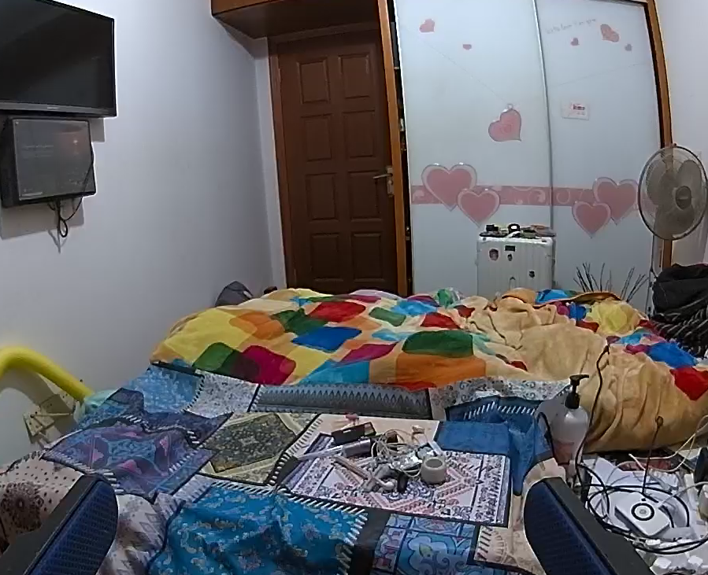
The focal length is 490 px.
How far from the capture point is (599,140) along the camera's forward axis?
7.508 feet

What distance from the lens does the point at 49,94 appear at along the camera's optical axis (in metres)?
1.294

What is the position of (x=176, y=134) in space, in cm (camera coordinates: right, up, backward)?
(-86.3, 78.4, -223.7)

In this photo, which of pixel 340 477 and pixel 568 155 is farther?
pixel 568 155

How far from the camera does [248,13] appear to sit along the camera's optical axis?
8.514 ft

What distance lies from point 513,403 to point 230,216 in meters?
2.328

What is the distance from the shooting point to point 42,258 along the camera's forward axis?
1.402 meters

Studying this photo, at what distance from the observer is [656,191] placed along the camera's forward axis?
1.792 meters

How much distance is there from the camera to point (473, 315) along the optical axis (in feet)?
4.928

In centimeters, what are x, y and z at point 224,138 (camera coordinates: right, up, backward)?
(-75.3, 91.2, -275.3)

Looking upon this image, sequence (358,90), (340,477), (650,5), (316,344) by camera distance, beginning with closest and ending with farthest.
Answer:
(340,477), (316,344), (650,5), (358,90)

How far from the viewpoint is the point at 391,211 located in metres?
3.222

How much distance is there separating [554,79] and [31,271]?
8.329ft

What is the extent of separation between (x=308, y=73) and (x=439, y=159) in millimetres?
1272

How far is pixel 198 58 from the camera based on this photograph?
241.1cm

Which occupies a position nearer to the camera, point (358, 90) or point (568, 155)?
point (568, 155)

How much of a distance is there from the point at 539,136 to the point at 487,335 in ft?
4.916

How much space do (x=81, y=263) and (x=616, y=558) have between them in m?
1.857

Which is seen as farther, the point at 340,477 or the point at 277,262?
the point at 277,262

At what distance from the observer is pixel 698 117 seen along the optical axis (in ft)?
5.948

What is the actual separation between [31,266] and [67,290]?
0.198 m

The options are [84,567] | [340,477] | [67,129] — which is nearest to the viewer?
[84,567]

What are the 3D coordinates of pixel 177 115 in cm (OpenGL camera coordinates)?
(-86.8, 89.6, -224.6)
